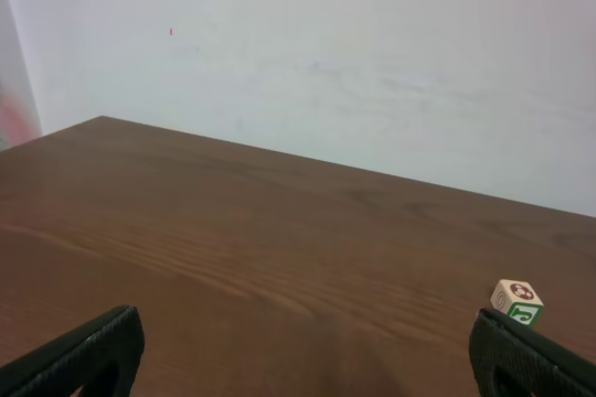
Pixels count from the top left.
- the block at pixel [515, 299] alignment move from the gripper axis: Right by 7.7 inches; down by 6.1 inches.
